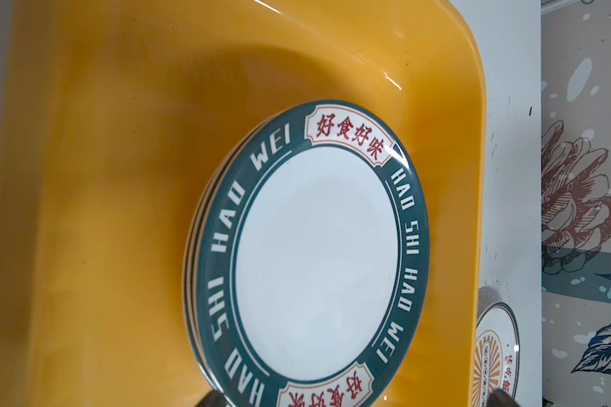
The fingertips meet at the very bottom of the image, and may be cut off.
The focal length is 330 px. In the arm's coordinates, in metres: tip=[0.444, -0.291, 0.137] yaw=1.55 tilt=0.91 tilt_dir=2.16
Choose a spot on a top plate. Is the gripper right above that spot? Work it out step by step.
Top plate: pixel (311, 271)
Spot straight below the gripper: (227, 336)
Error right in the picture ≈ 0.059 m
Error up in the picture ≈ 0.019 m
Picture right, in the arm's axes = (cos(yaw), sin(yaw)) = (cos(1.55), sin(1.55)) = (0.021, 1.000)
Picture up, in the arm's axes = (-sin(yaw), cos(yaw)) = (-1.000, 0.021)
Move = error right · picture right + error up · picture up = 0.059 · (0.021, 1.000) + 0.019 · (-1.000, 0.021) = (-0.018, 0.059) m
New position = tip + move = (0.444, -0.291) + (-0.018, 0.059) = (0.426, -0.232) m
Distance to move = √((-0.018)² + 0.059²) = 0.062 m
Lined up (within 0.02 m)? 0.062 ≥ 0.02, so no
